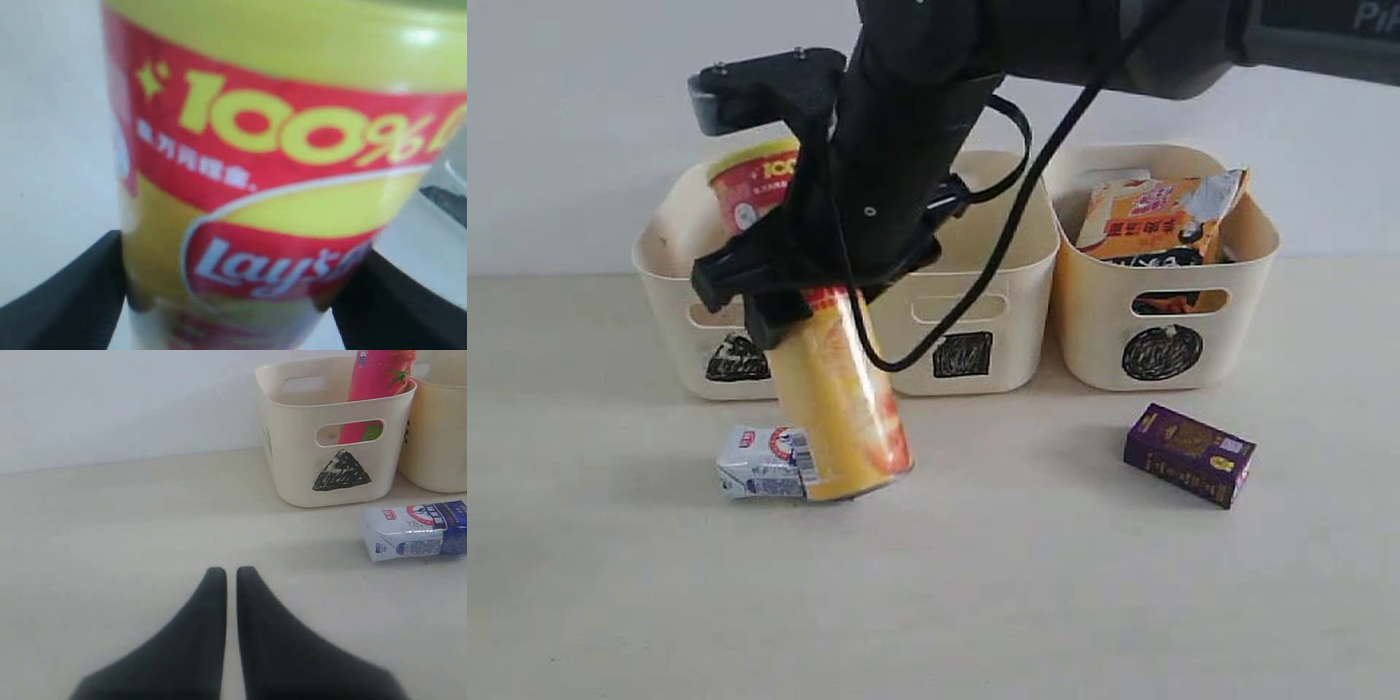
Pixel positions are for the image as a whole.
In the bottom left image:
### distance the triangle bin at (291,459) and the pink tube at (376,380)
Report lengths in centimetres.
Straight line: 12.8 cm.

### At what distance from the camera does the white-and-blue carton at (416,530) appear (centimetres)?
That's 35.2 cm.

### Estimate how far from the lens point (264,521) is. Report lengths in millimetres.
That's 475 mm.

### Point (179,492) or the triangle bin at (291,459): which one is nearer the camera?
The triangle bin at (291,459) is closest.

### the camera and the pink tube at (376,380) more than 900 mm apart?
No.

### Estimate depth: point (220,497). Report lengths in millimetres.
Looks like 541 mm.

